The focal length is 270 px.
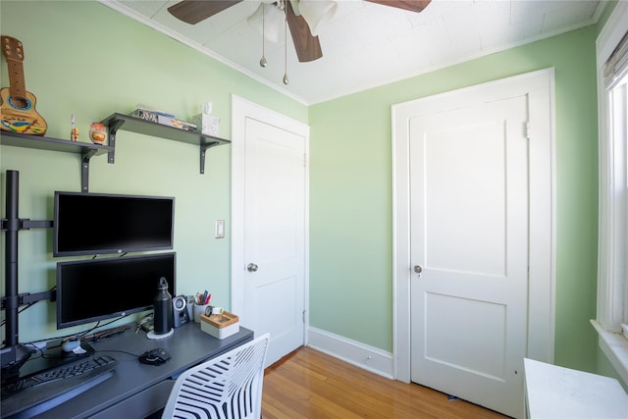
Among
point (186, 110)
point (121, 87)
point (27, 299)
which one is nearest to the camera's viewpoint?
point (27, 299)

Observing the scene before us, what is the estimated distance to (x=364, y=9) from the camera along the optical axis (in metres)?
1.46

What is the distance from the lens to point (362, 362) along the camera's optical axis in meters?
2.38

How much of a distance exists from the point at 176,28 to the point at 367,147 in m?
1.59

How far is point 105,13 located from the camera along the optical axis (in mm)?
1426

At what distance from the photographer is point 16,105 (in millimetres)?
1108

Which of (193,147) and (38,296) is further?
(193,147)

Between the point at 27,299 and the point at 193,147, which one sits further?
the point at 193,147

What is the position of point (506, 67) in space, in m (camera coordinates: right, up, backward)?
(1.27, 0.94, -1.80)

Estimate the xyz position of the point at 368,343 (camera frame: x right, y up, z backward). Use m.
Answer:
(0.47, -1.17, -2.37)

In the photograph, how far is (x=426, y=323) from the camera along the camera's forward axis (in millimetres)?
2100

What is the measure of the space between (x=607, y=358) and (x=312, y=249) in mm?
2034

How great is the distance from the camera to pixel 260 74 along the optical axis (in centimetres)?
217

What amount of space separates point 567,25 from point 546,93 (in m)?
0.37

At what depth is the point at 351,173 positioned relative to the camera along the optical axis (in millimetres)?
2473

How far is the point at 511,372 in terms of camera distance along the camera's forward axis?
5.84 ft

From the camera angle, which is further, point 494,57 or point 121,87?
point 494,57

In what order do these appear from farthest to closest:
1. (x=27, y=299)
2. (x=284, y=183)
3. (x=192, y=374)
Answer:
1. (x=284, y=183)
2. (x=27, y=299)
3. (x=192, y=374)

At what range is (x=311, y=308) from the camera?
2.74 m

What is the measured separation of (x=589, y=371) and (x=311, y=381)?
69.4 inches

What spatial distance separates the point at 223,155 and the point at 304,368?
6.16 feet

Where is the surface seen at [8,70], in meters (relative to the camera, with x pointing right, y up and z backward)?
(-1.25, 0.57, -1.11)

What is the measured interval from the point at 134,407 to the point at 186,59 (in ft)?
6.13
